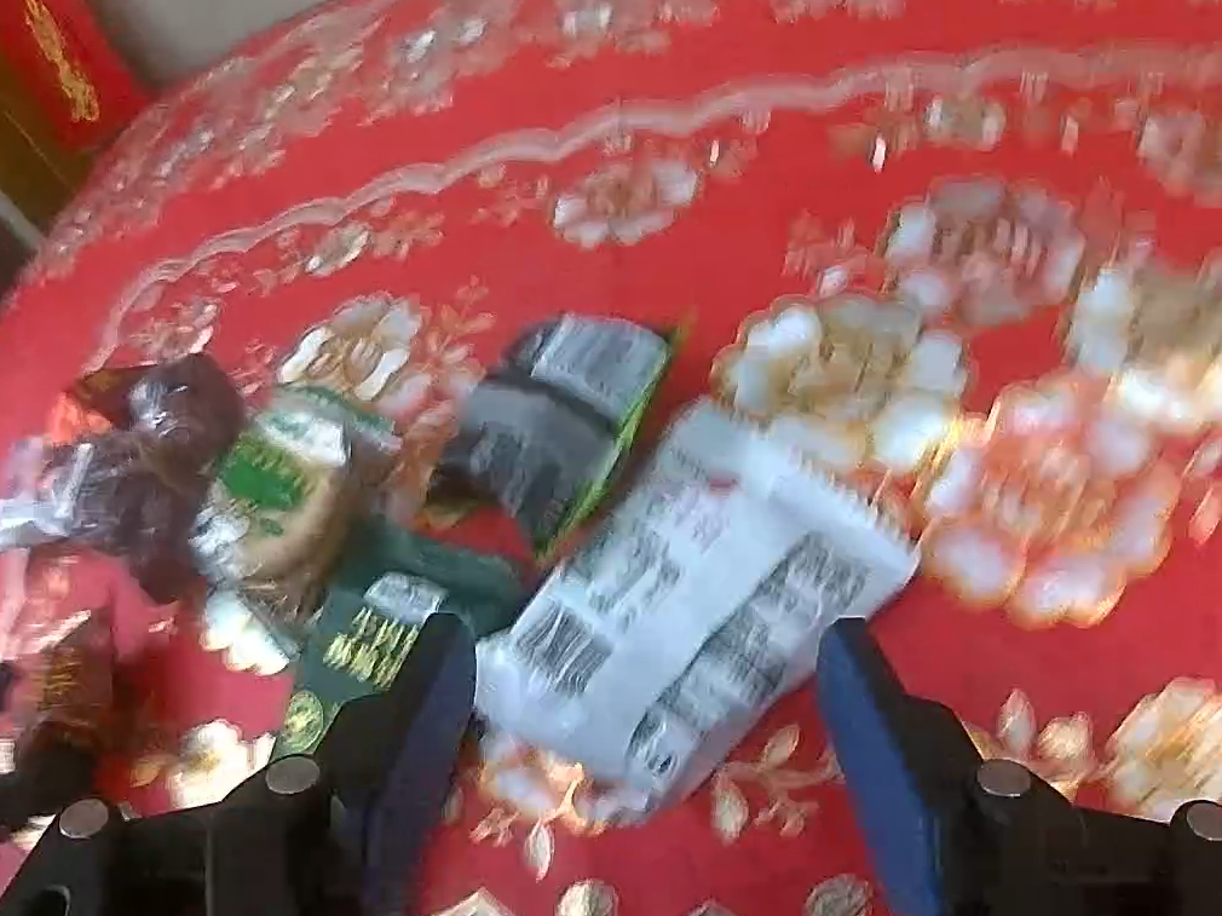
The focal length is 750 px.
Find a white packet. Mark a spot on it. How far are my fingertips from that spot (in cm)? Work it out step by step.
Where the fingertips would meet: at (649, 662), depth ≈ 12.9 cm
White packet: at (701, 611), depth ≈ 14.1 cm
Ahead = object depth − fingertip depth = 14.1 − 12.9 = 1.2 cm
Right of the fingertips ≈ 1.0 cm
Down from the fingertips ≈ -0.7 cm
Distance = √(ahead² + right² + down²) = √(1.2² + 1.0² + (-0.7)²) = 1.7 cm
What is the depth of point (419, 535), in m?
0.174
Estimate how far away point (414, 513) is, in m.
0.188
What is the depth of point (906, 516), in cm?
15.3
